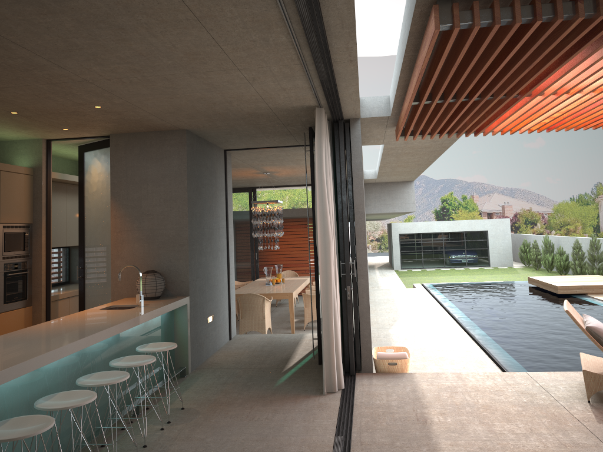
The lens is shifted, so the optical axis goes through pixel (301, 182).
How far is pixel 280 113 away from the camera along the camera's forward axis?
5.83 m

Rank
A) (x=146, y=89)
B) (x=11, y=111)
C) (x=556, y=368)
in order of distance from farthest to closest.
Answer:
1. (x=556, y=368)
2. (x=11, y=111)
3. (x=146, y=89)

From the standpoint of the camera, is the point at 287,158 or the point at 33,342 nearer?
the point at 33,342

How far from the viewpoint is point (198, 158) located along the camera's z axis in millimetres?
6893

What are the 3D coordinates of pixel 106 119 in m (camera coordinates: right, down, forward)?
(-2.15, -0.70, 5.75)

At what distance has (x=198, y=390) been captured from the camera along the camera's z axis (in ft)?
18.0

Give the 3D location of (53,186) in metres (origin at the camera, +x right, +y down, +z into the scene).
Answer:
(-3.57, 0.06, 7.49)

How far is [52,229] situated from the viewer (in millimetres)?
7418

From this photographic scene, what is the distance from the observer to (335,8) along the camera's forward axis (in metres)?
3.08

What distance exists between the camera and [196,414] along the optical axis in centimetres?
479

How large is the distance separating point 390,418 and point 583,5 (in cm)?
355

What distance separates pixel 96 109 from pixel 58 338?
2.35m

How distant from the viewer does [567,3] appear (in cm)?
293

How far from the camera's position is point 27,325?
6.42 meters

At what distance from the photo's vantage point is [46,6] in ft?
9.50

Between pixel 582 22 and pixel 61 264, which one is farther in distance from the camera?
pixel 61 264

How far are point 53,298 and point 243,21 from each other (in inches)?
213

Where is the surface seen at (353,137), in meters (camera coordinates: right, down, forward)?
(0.62, -0.54, 6.21)

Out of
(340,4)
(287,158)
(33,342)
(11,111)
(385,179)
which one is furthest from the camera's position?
(385,179)

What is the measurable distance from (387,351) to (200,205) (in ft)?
12.5

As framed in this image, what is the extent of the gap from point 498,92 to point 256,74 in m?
2.15

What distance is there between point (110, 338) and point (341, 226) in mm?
2753

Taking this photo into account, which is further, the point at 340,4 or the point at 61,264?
the point at 61,264
